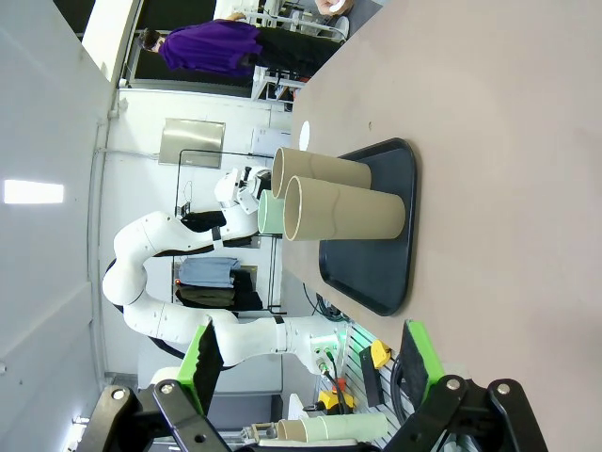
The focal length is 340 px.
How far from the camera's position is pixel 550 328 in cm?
23.3

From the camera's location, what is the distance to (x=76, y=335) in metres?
3.09

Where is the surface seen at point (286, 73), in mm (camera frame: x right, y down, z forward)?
(-177, -1468, 2896)

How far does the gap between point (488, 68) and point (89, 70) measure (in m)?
3.83

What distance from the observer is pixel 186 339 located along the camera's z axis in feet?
2.96

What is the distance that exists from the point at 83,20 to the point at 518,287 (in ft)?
16.43

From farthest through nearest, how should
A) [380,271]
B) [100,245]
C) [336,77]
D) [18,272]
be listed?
[100,245] > [18,272] > [336,77] > [380,271]

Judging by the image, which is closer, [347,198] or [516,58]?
[516,58]

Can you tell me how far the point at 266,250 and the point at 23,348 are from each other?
3066mm

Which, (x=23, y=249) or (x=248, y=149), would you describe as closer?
(x=23, y=249)

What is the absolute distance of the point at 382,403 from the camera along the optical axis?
0.73 m

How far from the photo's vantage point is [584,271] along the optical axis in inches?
8.14

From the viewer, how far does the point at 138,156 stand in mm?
3845

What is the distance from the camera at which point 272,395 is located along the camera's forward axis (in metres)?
4.68

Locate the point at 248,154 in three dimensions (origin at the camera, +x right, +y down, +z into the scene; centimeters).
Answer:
(-71.2, -99.1, 415.4)

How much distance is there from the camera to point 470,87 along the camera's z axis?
1.112 ft

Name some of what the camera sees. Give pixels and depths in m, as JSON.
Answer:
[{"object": "tray", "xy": [367, 269], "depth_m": 0.570}]

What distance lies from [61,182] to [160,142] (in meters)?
1.49
